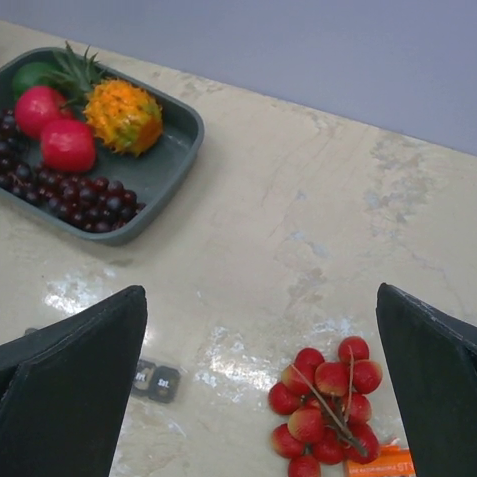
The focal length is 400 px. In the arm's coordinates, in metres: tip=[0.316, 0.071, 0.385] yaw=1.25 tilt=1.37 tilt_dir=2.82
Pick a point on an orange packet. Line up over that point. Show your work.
Orange packet: at (393, 465)
Where the gripper would land: (255, 405)
Gap right in the image ≈ 0.153 m
Gap up in the image ≈ -0.064 m
Image right, in the arm's axes = (cos(yaw), sin(yaw)) = (cos(1.25), sin(1.25)) = (0.315, 0.949)
Image up, in the arm's axes = (-sin(yaw), cos(yaw)) = (-0.949, 0.315)
Move = gap right × image right + gap up × image up = 0.153 × (0.315, 0.949) + (-0.064) × (-0.949, 0.315) = (0.109, 0.125) m
New position = tip + move = (0.316, 0.071) + (0.109, 0.125) = (0.425, 0.196) m
Distance to move = √(0.109² + 0.125²) = 0.166 m
Lined up before moving (within 0.02 m)? 0.166 ≥ 0.02, so no
